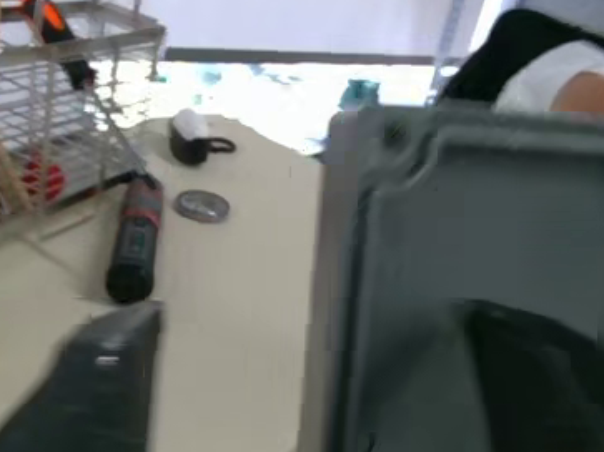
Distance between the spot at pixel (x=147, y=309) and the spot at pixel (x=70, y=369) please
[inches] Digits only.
0.7
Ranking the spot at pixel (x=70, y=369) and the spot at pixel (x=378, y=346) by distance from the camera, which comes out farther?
spot at pixel (x=378, y=346)
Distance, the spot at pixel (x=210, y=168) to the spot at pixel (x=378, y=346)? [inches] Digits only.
23.5
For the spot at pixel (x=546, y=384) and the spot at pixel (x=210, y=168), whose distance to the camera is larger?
spot at pixel (x=210, y=168)
